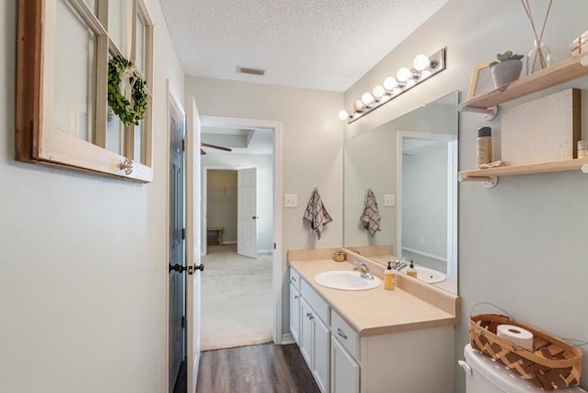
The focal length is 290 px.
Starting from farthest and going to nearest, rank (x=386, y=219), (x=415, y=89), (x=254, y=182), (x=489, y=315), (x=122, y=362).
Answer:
(x=254, y=182) → (x=386, y=219) → (x=415, y=89) → (x=489, y=315) → (x=122, y=362)

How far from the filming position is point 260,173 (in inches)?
267

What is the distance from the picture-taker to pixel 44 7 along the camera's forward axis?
0.52 m

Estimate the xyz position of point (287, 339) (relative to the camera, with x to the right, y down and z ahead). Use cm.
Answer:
(-6, 135, 266)

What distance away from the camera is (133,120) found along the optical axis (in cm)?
97

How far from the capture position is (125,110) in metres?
0.91

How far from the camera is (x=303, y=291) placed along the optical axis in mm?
2238

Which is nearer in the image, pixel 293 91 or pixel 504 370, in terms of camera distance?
pixel 504 370

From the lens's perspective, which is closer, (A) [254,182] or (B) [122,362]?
(B) [122,362]

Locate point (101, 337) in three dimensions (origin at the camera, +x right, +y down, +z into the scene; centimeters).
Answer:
(-56, 41, 82)

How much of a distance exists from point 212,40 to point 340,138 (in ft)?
4.63

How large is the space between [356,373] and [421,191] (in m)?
1.14

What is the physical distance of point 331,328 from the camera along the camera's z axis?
5.60ft

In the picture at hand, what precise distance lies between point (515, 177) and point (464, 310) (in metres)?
0.70

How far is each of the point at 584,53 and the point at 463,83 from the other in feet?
2.18

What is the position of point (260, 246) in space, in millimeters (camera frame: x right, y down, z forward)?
(-807, 1202, 6822)

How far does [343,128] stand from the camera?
2.83 metres

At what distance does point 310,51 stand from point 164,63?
1002 millimetres

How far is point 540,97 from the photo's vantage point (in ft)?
3.66

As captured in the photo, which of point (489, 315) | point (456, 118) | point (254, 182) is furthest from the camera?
point (254, 182)

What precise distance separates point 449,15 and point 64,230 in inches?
77.3

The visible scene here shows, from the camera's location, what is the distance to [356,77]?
8.24 ft

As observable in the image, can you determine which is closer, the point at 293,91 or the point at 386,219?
the point at 386,219
